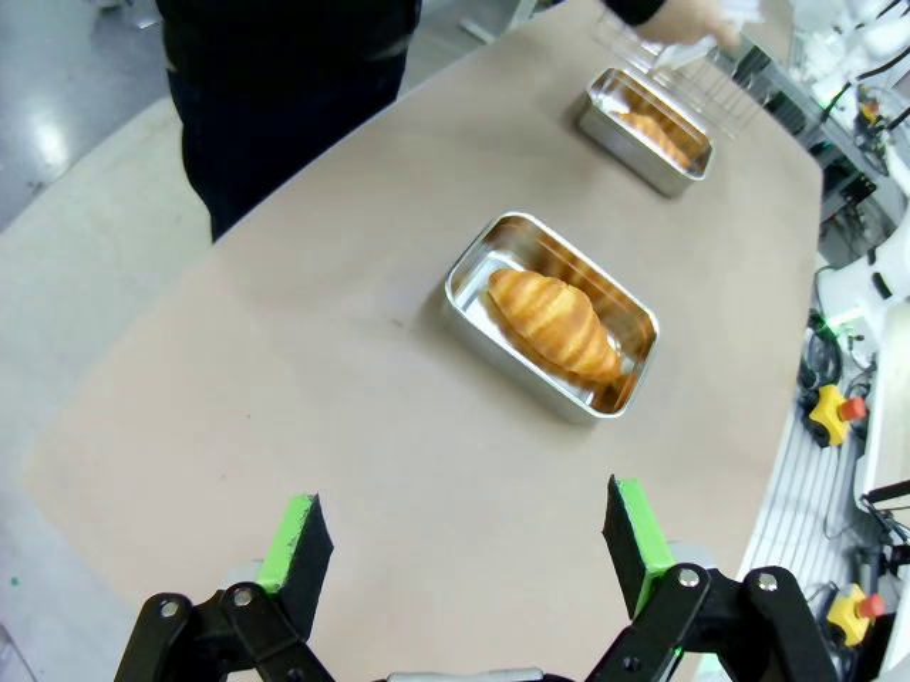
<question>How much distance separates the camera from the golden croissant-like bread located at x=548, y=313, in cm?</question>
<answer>It's roughly 43.9 centimetres from the lens.</answer>
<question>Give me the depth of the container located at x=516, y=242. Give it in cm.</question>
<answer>Close to 46.6 centimetres.</answer>
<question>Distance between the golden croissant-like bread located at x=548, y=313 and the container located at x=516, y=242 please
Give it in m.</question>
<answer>Roughly 0.077 metres.</answer>
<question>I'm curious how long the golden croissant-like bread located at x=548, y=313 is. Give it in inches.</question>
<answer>That's around 4.7 inches.</answer>
